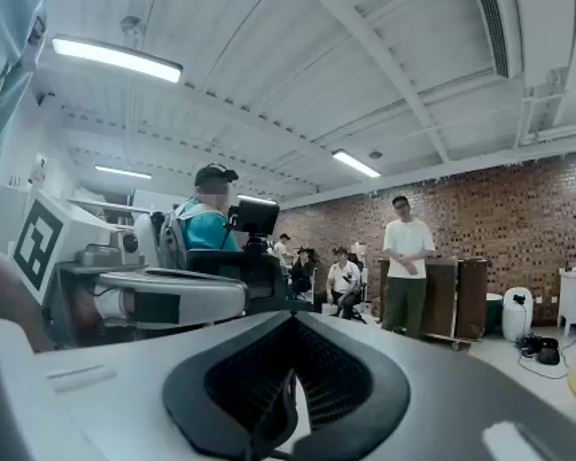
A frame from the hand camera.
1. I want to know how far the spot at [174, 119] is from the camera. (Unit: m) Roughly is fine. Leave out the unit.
2.5
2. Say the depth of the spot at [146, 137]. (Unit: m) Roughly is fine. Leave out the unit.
2.9
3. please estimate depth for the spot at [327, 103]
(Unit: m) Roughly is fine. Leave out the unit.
2.2
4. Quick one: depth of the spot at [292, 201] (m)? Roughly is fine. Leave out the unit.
6.0
